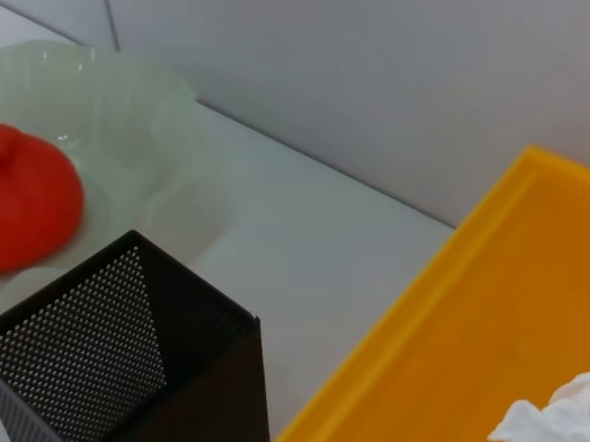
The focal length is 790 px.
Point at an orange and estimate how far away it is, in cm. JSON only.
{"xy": [8, 202], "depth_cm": 41.3}
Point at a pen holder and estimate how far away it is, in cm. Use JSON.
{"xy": [118, 373], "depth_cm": 33.9}
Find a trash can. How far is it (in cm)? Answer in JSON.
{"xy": [473, 332], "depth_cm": 33.1}
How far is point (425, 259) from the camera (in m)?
0.453
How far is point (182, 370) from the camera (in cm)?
34.7
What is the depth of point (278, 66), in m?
0.488
